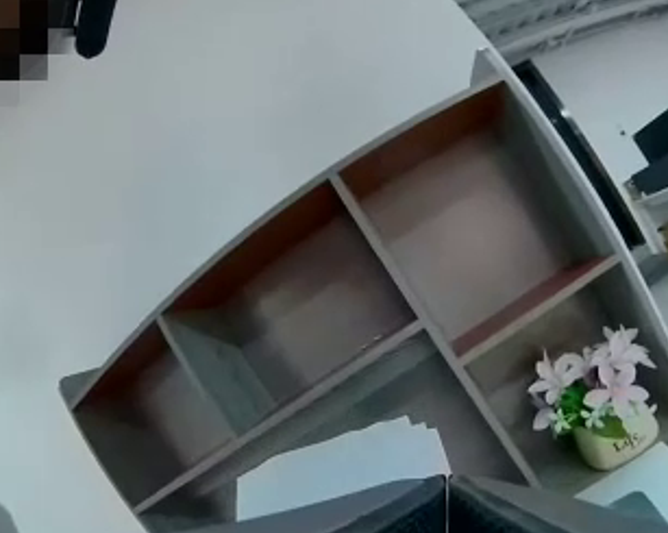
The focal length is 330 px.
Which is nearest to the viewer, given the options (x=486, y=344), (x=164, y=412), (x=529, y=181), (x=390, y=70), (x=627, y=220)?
(x=486, y=344)

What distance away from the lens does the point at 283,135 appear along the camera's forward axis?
0.576m

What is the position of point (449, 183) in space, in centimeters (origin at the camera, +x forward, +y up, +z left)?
(49.1, 13.4, -17.2)

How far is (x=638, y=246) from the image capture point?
7.874 feet

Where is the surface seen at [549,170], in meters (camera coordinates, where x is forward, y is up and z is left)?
(0.369, 0.139, -0.272)

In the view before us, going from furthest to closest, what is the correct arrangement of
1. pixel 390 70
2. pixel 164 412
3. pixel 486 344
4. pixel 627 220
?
1. pixel 627 220
2. pixel 164 412
3. pixel 390 70
4. pixel 486 344

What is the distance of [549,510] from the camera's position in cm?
5.7

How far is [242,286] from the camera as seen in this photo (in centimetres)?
57.6

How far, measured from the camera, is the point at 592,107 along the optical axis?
8.652 feet

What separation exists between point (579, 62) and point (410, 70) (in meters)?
3.818

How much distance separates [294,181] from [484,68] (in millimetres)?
333

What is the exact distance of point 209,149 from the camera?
61.5 centimetres

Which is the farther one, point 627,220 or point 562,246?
point 627,220

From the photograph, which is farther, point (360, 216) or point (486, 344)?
point (360, 216)

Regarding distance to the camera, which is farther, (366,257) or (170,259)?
(170,259)

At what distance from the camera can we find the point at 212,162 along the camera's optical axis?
2.005 feet

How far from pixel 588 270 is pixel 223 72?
0.712 m

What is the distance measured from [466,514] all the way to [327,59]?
0.664 m

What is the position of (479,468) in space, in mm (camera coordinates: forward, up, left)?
(444, -340, -225)

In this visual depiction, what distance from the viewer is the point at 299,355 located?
0.546m

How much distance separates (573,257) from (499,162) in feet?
0.637

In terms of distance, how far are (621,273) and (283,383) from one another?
21.31 inches

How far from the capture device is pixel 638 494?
0.185 metres
